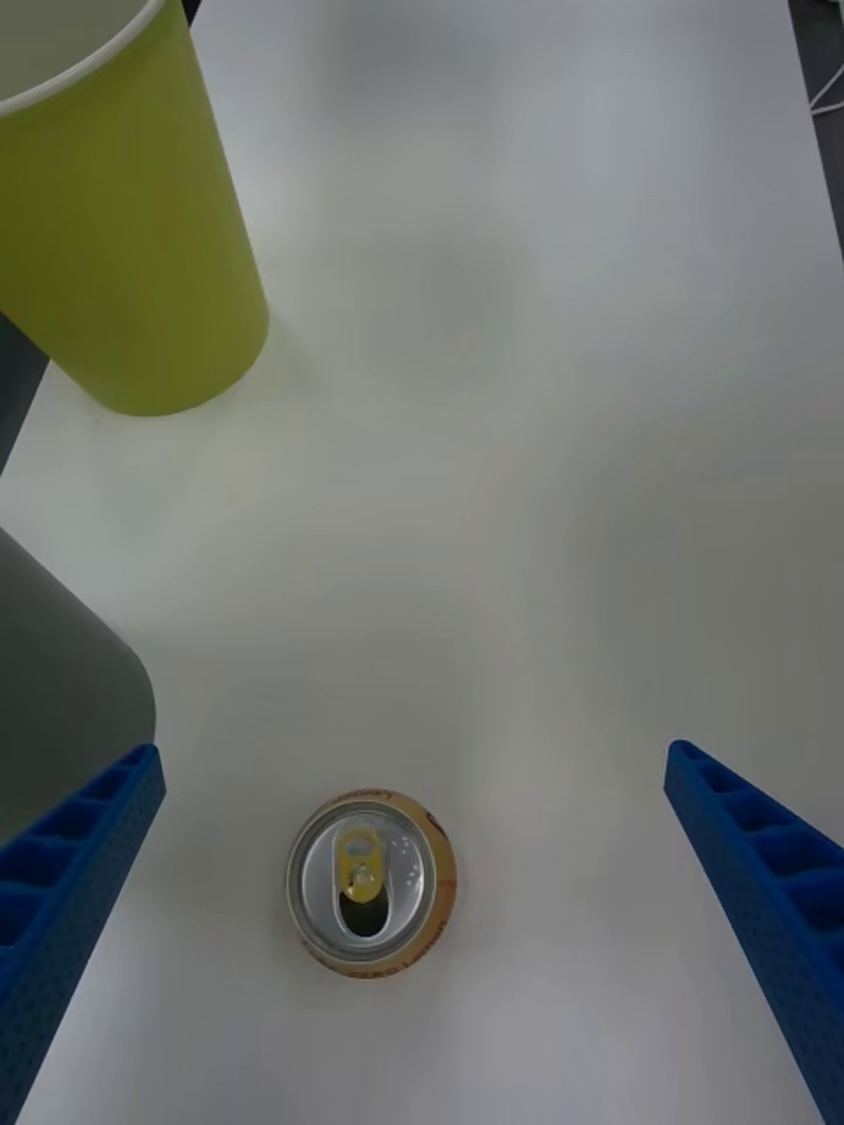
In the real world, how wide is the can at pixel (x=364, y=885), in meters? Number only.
0.061

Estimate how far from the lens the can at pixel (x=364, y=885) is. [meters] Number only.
0.245

